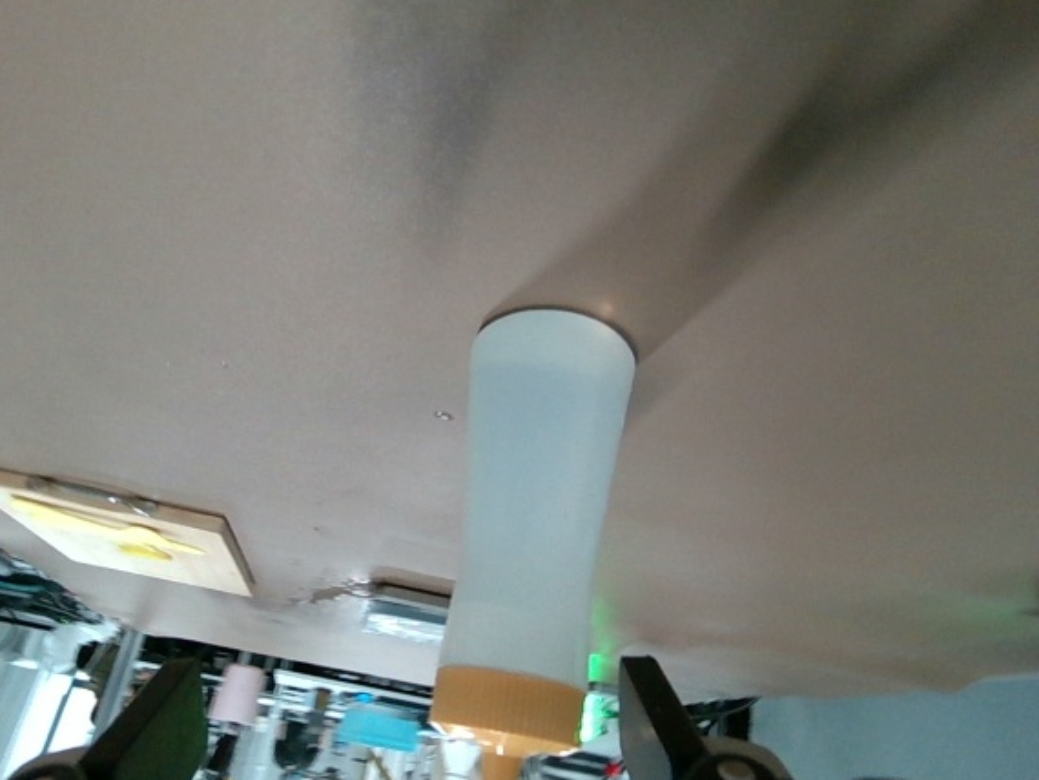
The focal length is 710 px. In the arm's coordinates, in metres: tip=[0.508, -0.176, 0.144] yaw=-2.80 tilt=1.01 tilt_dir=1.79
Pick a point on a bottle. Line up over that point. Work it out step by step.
Bottle: at (538, 518)
Going straight down, the gripper lands at: (510, 187)
Error right in the image ≈ 0.027 m
Error up in the image ≈ -0.073 m
Image right, in the arm's axes = (cos(yaw), sin(yaw)) = (cos(-2.80), sin(-2.80)) = (-0.942, -0.335)
Image up, in the arm's axes = (-sin(yaw), cos(yaw)) = (0.335, -0.942)
Move = error right × image right + error up × image up = 0.027 × (-0.942, -0.335) + (-0.073) × (0.335, -0.942) = (-0.050, 0.060) m
Goal = tip + move = (0.508, -0.176) + (-0.050, 0.060) = (0.458, -0.116) m
Distance to move = √((-0.050)² + 0.060²) = 0.078 m
Lined up before moving (within 0.02 m)? 0.078 ≥ 0.02, so no
